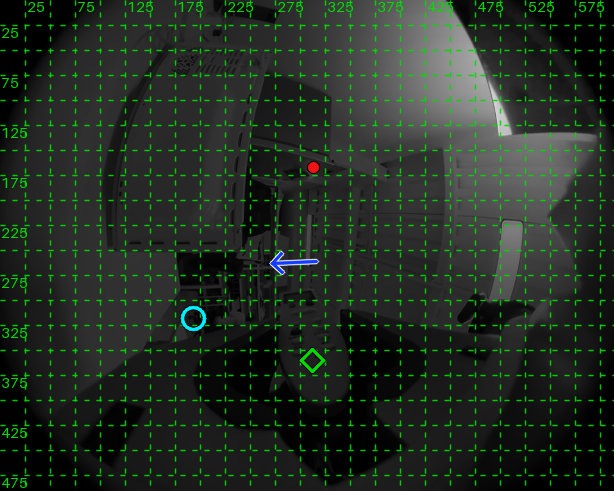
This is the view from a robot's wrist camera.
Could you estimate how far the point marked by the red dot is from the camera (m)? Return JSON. {"answer_m": 0.86}
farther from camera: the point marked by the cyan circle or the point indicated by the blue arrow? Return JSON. {"answer": "point indicated by the blue arrow"}
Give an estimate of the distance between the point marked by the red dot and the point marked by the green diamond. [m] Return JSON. {"answer_m": 0.96}
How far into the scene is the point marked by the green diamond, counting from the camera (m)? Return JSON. {"answer_m": 0.07}
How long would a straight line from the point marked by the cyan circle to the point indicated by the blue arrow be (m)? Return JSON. {"answer_m": 2.19}
